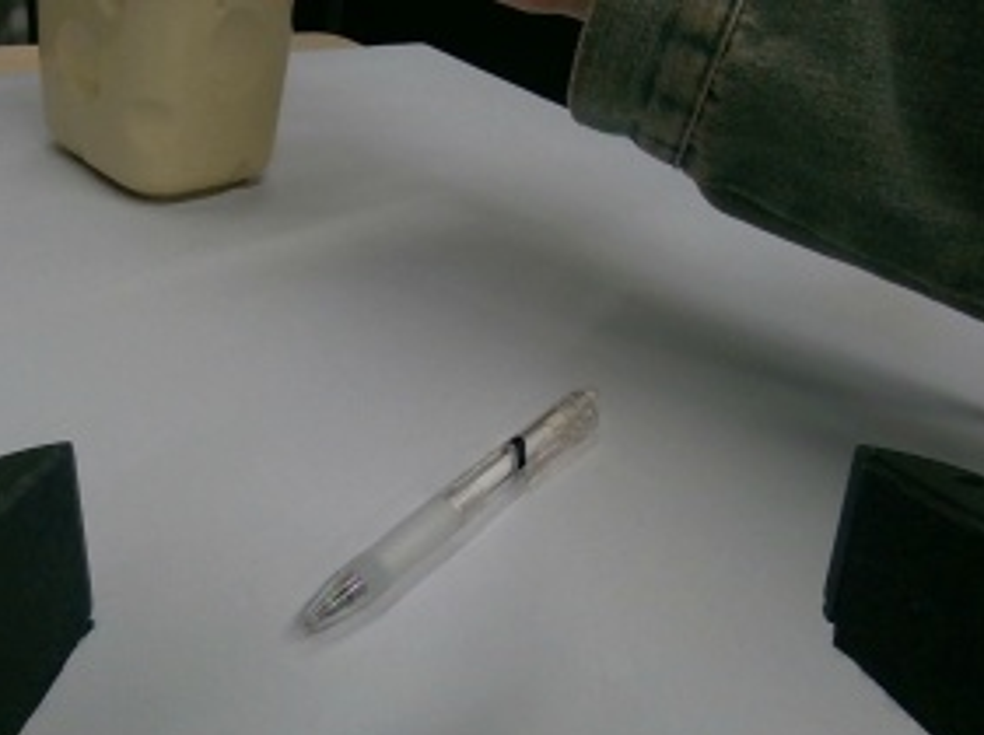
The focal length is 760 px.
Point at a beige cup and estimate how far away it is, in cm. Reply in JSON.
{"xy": [162, 68], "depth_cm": 28.5}
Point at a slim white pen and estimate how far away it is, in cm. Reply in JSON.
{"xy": [520, 460], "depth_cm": 23.3}
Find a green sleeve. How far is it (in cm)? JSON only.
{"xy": [901, 131], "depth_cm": 24.6}
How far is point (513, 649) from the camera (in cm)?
19.3
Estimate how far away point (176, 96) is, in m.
0.293
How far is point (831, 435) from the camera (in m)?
0.311
